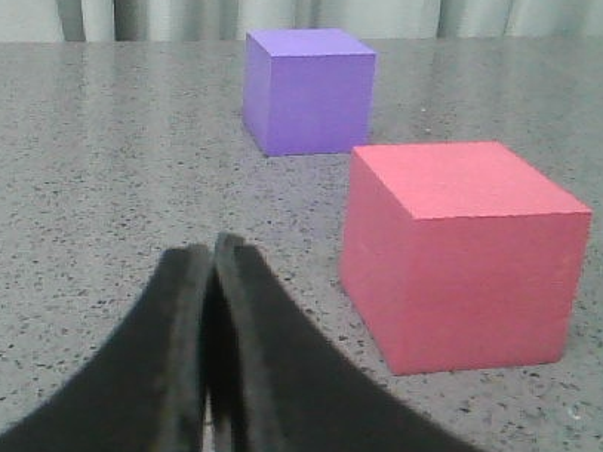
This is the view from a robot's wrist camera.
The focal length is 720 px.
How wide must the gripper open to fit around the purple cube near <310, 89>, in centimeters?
8.0 centimeters
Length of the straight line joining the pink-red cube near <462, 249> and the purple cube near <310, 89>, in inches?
7.3 inches
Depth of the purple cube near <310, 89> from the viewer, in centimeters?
40.2 centimeters
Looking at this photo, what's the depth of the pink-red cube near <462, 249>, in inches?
9.0 inches
